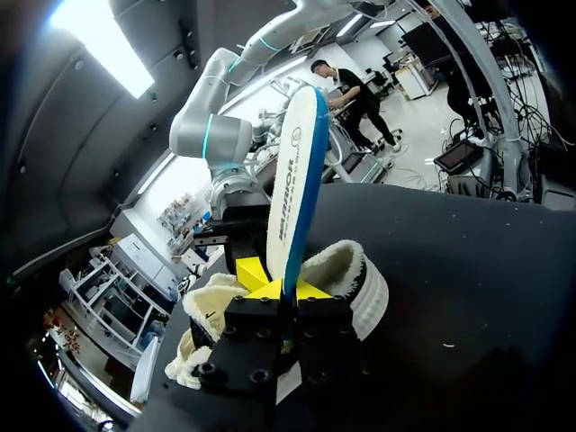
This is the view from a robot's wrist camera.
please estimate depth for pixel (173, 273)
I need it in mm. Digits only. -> 3775
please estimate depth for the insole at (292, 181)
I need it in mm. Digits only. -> 95
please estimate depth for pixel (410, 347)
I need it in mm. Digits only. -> 85
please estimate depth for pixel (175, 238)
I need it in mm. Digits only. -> 4262
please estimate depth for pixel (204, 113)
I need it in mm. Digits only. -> 316
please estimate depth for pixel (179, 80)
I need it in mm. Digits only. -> 2677
